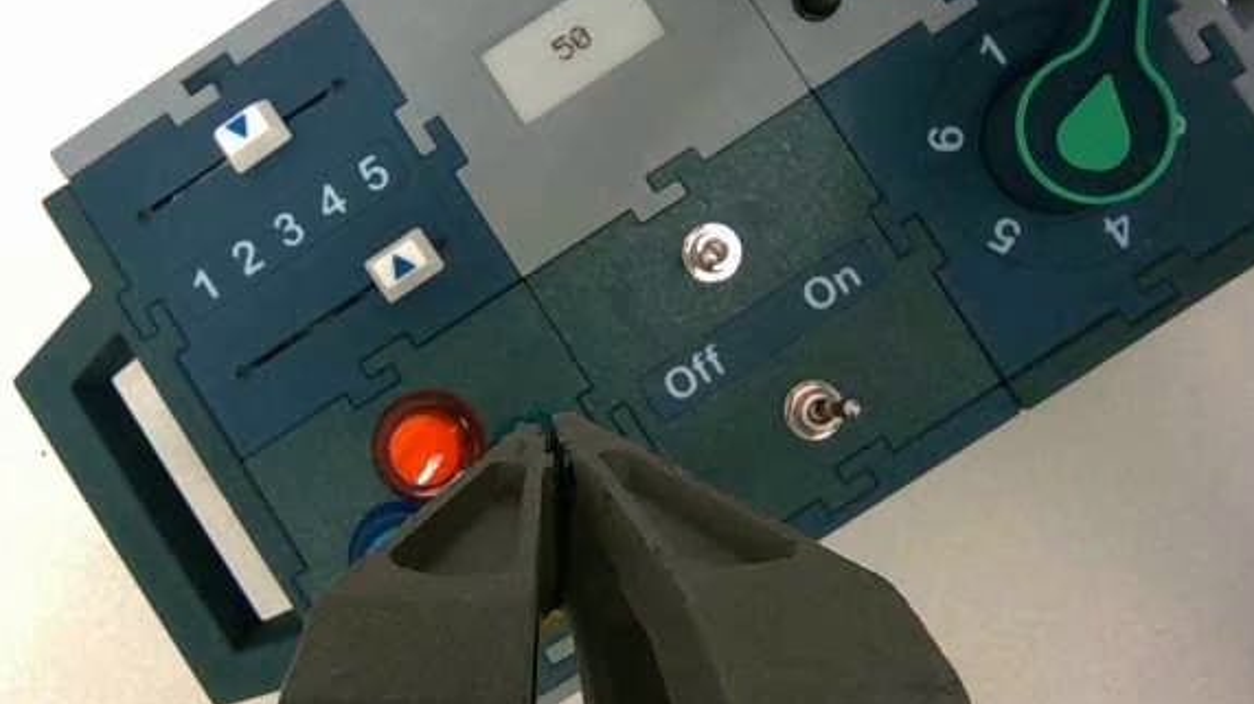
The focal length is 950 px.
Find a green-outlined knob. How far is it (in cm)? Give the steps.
Location: (1086, 126)
Edges: (1052, 58), (1171, 165)
Apparent size = √((1171 − 1052)² + (165 − 58)²) = 160 px
Physical size ≈ 4.3 cm
Distance = focal length × physical size / apparent size = 950 × 4.3 / 160 = 25.5 cm
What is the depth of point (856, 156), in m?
0.282
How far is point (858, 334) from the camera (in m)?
0.282
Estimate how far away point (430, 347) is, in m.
0.289
